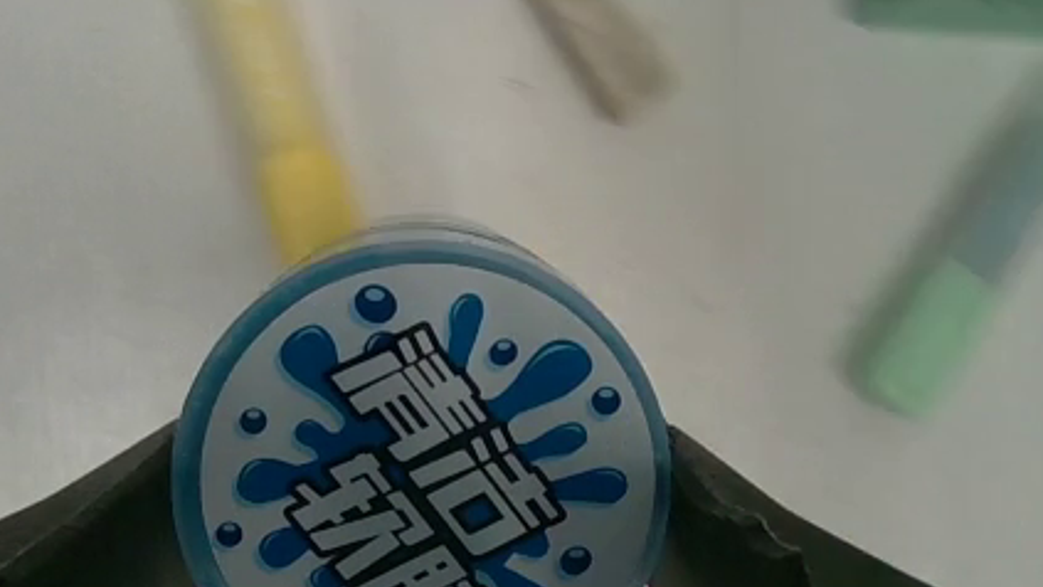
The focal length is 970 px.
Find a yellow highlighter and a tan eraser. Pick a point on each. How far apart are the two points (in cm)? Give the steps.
Yellow highlighter: at (272, 102), depth ≈ 25.9 cm
Tan eraser: at (588, 23), depth ≈ 26.7 cm
Difference in the image plane ≈ 8.9 cm
Depth difference = 26.7 - 25.9 = 0.8 cm
Straight-line distance = √(difference in the image plane² + depth difference²) = √(8.9² + 0.8²) = 8.9 cm
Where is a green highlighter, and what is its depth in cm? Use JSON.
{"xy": [975, 270], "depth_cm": 29.1}
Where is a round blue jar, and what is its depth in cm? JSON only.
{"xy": [425, 459], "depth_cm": 11.9}
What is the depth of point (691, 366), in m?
0.281
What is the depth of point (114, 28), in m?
0.254
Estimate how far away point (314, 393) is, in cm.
11.7
